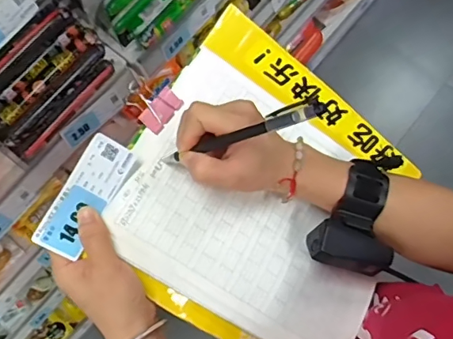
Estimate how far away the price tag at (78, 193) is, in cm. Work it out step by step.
Edge pixels: (121, 144), (52, 252)
Physical span parallel to the image plane ≈ 10.2 cm
Span in the image = √((121 - 52)² + (252 - 144)²) = 128 px
Focal length ≈ 490 px
Distance = focal length · physical span / span in the image = 490 · 10.2 / 128 = 39.0 cm
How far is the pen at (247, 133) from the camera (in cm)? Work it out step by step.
Edge pixels: (164, 160), (324, 105)
Physical span parallel to the image plane ≈ 12.8 cm
Span in the image = √((324 - 164)² + (160 - 105)²) = 169 px
Distance = focal length · physical span / span in the image = 490 · 12.8 / 169 = 37.1 cm
